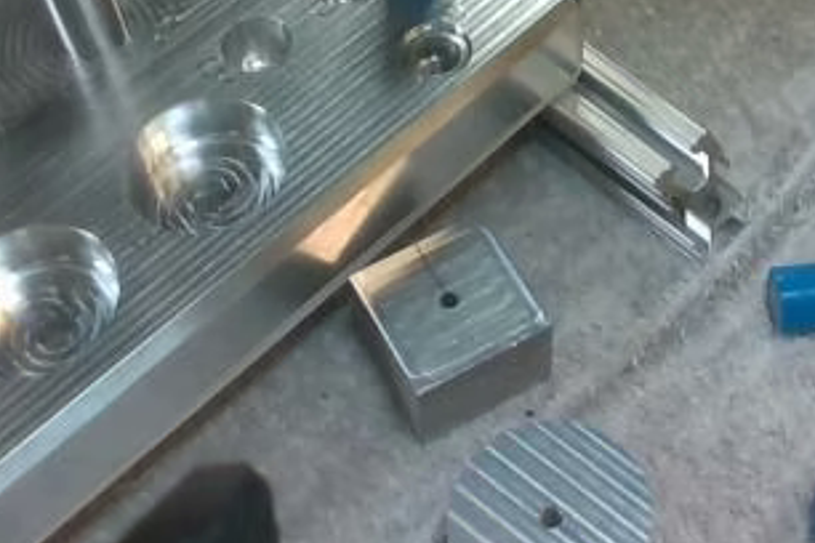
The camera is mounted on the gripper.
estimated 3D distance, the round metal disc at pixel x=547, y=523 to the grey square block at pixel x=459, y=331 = 2 inches
